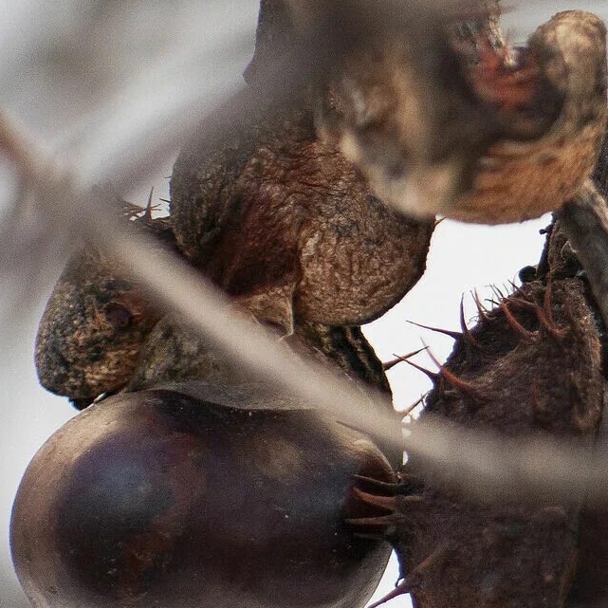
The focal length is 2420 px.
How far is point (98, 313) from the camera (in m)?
0.240
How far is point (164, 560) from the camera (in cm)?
22.8
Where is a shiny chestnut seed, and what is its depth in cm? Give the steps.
Location: (195, 528)
Edges: (12, 531), (385, 543)
Size in pixels = sqrt((385 - 12)^2 + (543 - 531)^2) = 373 px
Actual size: about 3.6 cm
Distance from the camera = focal length * actual size / size in pixels = 2420 * 3.6 / 373 = 23.4 cm
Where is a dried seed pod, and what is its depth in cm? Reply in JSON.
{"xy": [500, 546], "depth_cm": 22.3}
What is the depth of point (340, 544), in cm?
23.5
